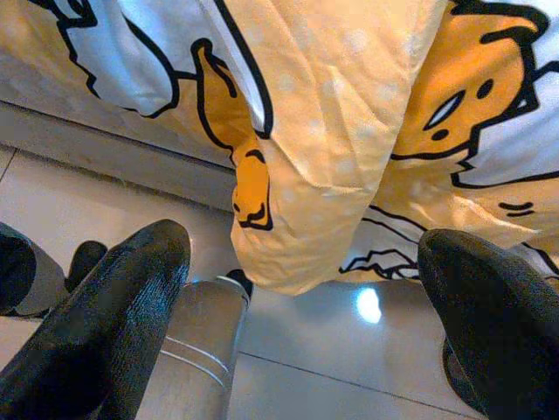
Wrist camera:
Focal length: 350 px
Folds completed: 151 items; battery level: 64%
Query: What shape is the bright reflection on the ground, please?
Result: A small, roughly oval spot.
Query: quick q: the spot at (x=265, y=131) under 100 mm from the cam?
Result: no
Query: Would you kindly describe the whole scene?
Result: A yellow-orange fabric with white areas and bold black cartoon outlines hangs down across the upper part of the view. Two dark gripper fingers reach in from the lower left and lower right. Below the fabric there is a pale floor, with a grey cylindrical object at the lower left.
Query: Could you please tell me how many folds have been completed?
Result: 151 items have been folded so far.
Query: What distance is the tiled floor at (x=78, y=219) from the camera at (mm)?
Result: I'd say 685 mm.
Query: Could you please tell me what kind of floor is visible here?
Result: The floor is covered in pale, shiny tiles with thin dark lines between them.
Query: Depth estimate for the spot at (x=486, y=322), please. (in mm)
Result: The spot at (x=486, y=322) sits about 74 mm away.
